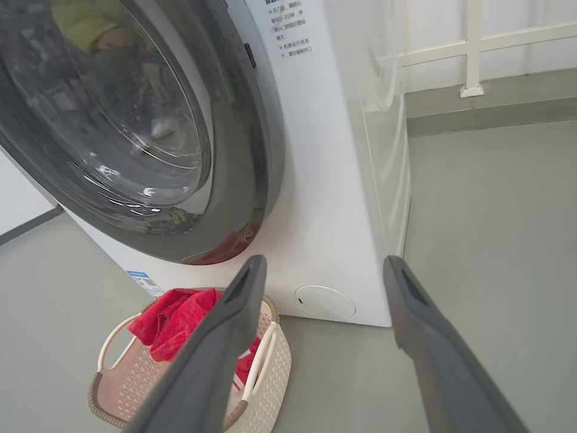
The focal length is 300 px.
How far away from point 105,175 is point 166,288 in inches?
11.31

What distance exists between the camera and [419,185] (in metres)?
0.719

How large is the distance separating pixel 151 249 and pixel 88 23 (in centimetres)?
29.8

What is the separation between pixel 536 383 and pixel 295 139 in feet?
1.399

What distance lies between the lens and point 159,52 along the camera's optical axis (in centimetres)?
27.7

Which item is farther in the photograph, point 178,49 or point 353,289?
point 353,289

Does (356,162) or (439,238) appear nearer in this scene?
(356,162)

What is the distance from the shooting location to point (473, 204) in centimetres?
61.7

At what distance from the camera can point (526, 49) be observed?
2.541 feet

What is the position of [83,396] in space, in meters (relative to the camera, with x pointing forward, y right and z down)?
(0.605, -0.404, 0.356)

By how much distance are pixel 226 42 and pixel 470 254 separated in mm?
536

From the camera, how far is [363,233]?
1.099 feet

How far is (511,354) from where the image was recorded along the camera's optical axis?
37.7 centimetres

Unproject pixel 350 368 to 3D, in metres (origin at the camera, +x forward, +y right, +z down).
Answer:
(0.450, 0.096, 0.236)

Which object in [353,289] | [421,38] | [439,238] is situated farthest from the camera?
[421,38]

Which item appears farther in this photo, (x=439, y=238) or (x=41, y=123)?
(x=439, y=238)

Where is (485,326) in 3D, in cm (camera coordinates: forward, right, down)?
(41.9, 30.0, 16.8)

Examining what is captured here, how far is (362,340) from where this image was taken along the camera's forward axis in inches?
18.79

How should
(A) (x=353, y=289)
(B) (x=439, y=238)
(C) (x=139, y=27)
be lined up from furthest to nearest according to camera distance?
(B) (x=439, y=238) → (A) (x=353, y=289) → (C) (x=139, y=27)

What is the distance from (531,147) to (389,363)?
665 mm

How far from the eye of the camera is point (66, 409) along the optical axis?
59.2 centimetres

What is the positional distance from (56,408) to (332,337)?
0.570 m

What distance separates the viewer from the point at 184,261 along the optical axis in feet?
1.483
